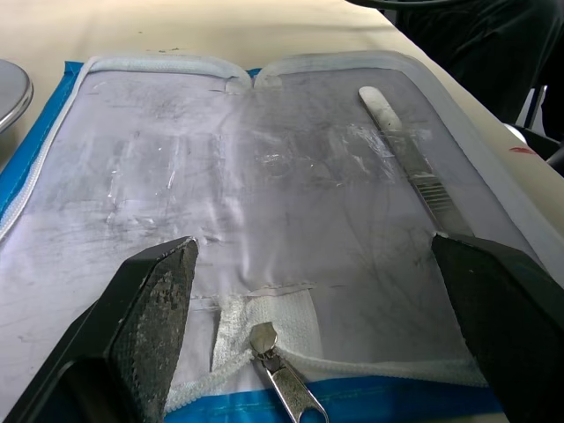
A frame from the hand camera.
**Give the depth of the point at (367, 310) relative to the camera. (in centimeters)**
9.0 centimeters.

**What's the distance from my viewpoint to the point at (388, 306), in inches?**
3.6 inches.

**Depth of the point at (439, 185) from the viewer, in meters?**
0.122 meters.

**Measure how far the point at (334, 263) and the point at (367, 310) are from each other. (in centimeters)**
1.7 centimeters.

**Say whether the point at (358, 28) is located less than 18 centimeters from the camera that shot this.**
No.

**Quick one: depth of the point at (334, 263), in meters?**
0.100 meters.

